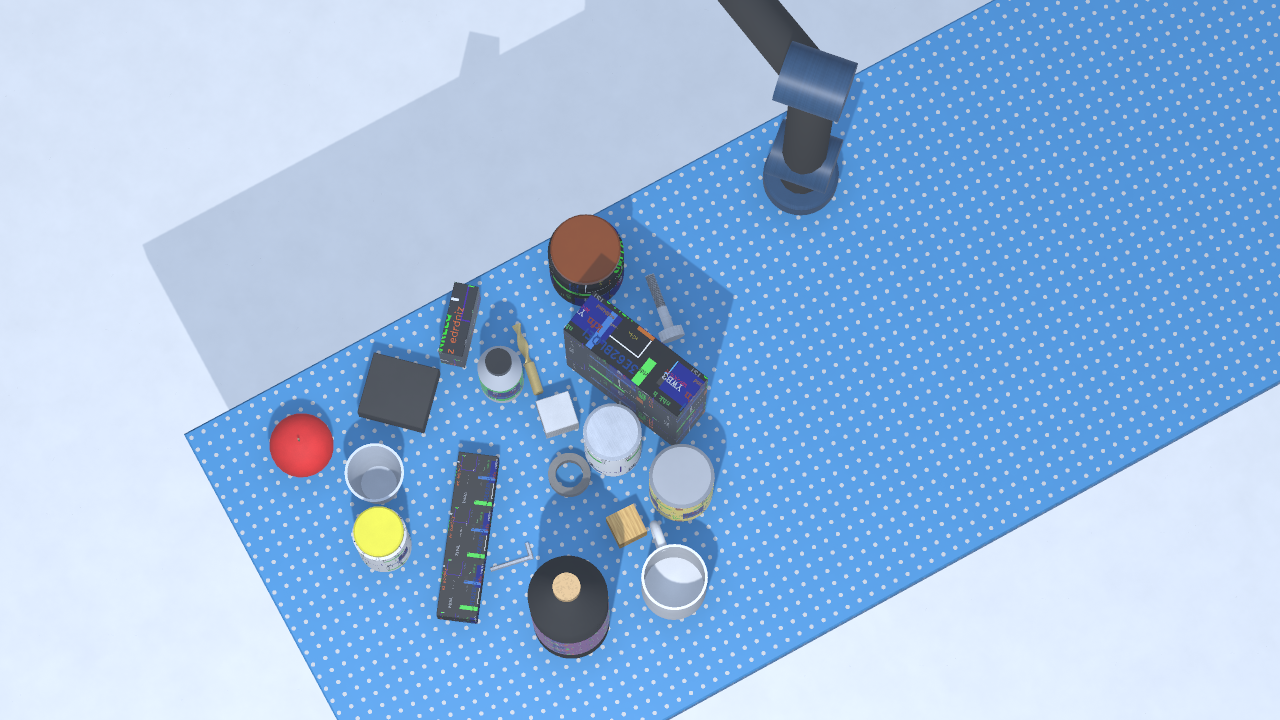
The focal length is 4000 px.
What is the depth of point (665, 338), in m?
4.63
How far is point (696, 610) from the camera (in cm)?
459.6
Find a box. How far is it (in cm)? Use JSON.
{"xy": [399, 392], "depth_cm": 461.1}
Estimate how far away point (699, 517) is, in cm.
461.9
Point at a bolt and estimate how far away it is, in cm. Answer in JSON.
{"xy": [663, 313], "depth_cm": 464.2}
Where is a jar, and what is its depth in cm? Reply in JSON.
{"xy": [382, 539], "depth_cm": 448.5}
